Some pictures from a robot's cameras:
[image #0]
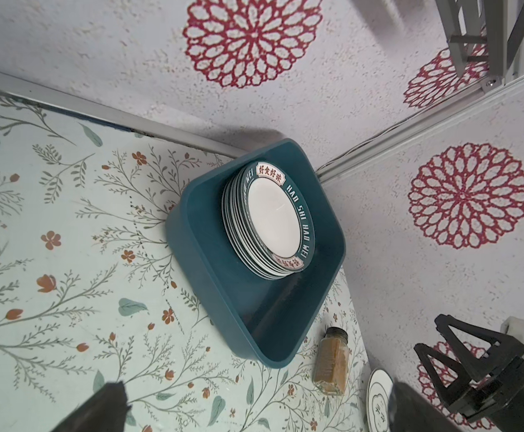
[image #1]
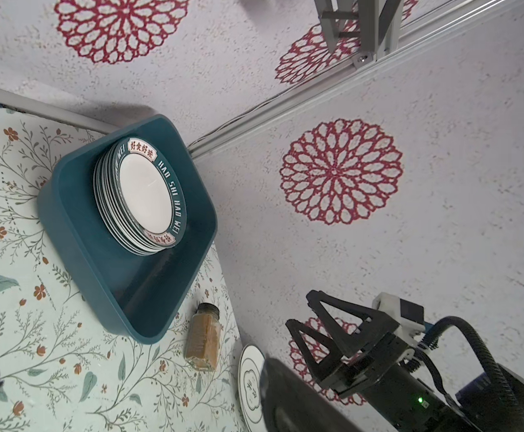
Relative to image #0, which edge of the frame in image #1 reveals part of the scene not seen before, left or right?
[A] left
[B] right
B
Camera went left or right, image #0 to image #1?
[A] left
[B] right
B
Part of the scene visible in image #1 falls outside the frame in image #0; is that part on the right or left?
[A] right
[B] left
A
